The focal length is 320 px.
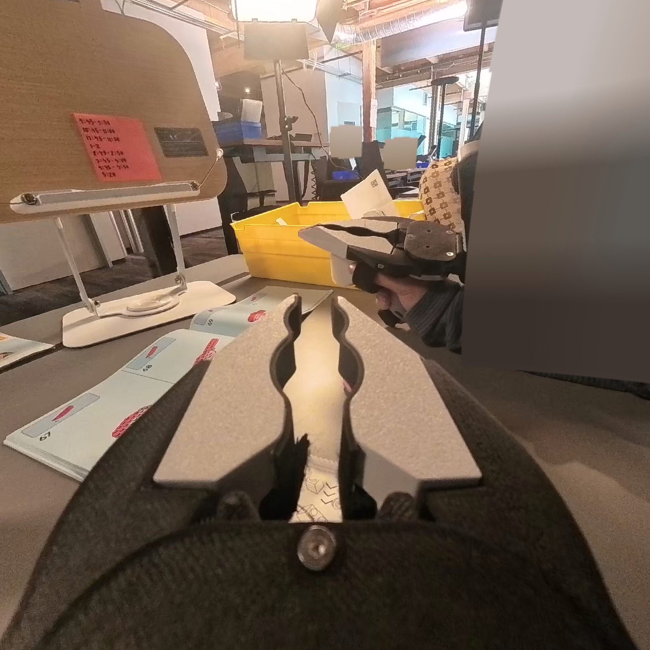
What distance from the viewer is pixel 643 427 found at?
0.222 meters

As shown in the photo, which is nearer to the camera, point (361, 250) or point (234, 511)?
point (234, 511)

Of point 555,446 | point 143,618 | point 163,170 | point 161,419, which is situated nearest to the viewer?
point 143,618

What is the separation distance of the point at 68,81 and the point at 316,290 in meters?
0.398

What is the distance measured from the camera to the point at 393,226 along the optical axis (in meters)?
0.328

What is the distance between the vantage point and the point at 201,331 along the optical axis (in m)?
0.396

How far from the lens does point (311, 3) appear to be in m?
0.801

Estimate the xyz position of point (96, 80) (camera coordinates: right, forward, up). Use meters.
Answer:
(-0.285, 0.397, 0.304)

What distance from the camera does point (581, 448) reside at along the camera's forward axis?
0.209 m

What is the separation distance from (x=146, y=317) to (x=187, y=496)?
0.453 m

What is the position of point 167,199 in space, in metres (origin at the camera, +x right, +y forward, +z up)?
(-0.224, 0.450, 0.178)

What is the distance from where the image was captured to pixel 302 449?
0.718 ft

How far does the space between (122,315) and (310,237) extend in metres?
0.318

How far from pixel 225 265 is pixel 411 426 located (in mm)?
691

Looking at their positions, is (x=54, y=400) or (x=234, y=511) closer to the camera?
(x=234, y=511)

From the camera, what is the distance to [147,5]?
4006 mm

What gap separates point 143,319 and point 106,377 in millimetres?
141

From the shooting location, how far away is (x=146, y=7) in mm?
4141

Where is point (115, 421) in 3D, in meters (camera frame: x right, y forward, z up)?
(-0.172, 0.254, -0.079)

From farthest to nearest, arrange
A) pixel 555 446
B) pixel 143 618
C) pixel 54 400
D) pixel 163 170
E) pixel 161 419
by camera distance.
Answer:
pixel 163 170 → pixel 54 400 → pixel 555 446 → pixel 161 419 → pixel 143 618

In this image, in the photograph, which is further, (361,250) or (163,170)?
(163,170)

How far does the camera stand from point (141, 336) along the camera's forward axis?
401 millimetres

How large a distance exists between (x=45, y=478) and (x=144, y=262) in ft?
13.487
